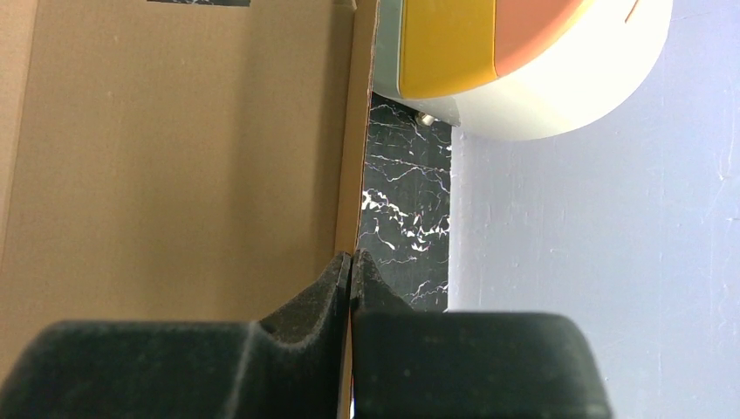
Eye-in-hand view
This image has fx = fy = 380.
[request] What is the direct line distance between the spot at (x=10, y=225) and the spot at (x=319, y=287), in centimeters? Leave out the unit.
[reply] 19.9
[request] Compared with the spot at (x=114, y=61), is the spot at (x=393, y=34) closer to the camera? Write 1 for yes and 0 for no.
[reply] 0
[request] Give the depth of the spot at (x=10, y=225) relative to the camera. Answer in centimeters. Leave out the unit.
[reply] 19.5
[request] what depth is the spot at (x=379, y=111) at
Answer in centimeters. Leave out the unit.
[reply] 42.3
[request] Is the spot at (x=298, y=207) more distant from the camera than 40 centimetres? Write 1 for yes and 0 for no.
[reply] 0
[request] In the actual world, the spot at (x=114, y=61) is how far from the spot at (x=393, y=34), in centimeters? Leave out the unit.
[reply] 19.8
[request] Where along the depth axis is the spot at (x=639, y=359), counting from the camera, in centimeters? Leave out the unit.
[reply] 39.7
